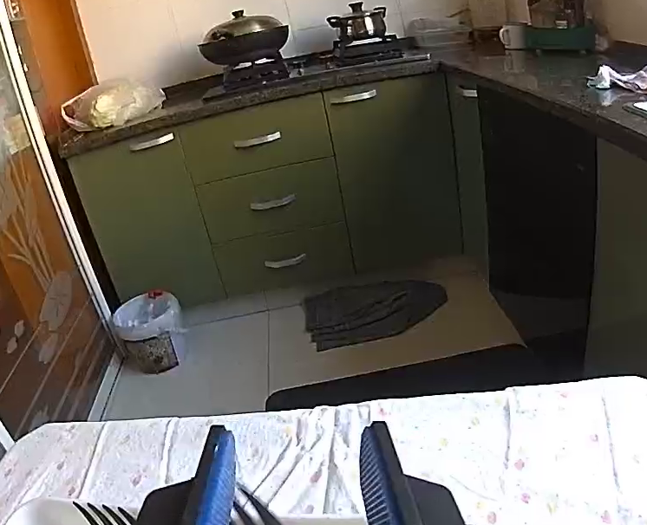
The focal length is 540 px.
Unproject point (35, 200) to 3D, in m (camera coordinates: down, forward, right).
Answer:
(-0.208, 1.467, -0.878)

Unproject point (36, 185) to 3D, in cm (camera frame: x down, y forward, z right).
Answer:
(-25.8, 148.9, -88.6)

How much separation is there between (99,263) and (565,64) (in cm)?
167.8

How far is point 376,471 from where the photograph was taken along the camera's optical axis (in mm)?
93

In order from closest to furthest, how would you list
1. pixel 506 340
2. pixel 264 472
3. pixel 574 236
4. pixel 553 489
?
pixel 553 489 → pixel 264 472 → pixel 574 236 → pixel 506 340

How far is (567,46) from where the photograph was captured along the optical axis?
58.73 inches

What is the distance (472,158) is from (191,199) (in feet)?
3.033

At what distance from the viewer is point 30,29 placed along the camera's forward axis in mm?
1553

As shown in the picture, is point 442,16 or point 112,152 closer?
point 112,152

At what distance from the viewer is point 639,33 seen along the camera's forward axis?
1304 millimetres

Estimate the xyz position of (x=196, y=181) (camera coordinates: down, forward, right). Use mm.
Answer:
(-274, 1735, -419)

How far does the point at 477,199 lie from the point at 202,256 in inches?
37.86

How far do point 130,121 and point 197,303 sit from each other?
28.23 inches

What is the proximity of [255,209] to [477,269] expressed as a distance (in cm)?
81.8

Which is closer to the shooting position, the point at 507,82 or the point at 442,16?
the point at 507,82

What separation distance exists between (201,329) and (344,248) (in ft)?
2.029

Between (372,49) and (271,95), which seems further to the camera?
(372,49)

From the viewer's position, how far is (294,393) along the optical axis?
1560 millimetres

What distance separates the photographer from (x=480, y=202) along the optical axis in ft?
5.317

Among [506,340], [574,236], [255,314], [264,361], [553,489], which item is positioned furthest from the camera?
[255,314]

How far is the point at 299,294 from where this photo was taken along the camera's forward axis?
78.98 inches

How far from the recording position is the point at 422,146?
1.743 meters

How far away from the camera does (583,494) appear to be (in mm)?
294
